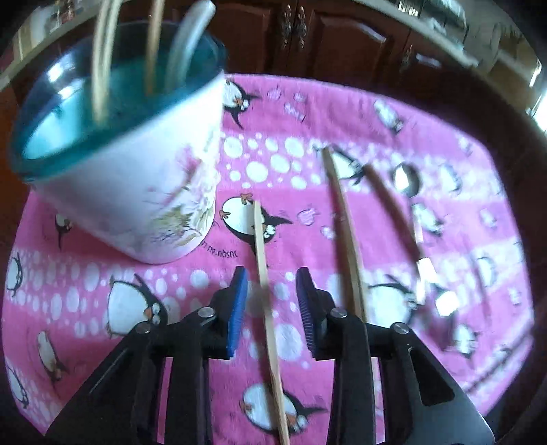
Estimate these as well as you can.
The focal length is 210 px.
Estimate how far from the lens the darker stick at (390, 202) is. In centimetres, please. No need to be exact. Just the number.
18

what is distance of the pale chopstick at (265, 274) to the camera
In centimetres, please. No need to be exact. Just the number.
14

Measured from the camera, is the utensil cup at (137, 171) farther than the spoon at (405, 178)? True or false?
false

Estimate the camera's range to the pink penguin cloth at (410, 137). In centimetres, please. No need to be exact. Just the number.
22

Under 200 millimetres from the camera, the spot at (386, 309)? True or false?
true

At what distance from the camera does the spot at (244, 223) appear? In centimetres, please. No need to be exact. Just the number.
16

